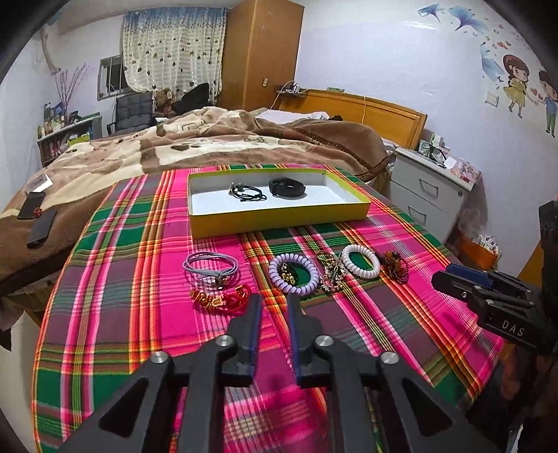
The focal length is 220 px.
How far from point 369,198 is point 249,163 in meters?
0.445

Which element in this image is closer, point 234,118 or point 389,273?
point 389,273

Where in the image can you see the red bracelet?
[223, 298]

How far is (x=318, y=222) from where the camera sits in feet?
1.010

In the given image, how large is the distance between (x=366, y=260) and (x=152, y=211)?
1.048 ft

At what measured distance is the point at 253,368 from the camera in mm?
68

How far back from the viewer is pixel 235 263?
0.714ft

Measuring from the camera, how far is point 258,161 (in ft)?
2.394

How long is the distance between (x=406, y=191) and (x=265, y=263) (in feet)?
2.995

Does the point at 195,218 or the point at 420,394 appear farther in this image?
the point at 195,218

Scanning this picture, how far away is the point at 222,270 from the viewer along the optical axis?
20.0 centimetres

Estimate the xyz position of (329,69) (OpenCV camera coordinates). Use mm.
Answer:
(470, -1542, 1380)

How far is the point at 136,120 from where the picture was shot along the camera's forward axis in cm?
166.3

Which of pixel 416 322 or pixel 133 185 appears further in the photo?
pixel 133 185

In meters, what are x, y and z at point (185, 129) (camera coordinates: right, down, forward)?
(-0.563, -0.704, 1.103)

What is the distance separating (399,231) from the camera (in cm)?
33.1

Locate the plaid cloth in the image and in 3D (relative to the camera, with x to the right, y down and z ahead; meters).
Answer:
(121, 265), at (-0.176, 0.025, 0.197)

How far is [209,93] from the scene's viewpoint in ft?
6.656

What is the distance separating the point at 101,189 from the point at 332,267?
0.654 metres
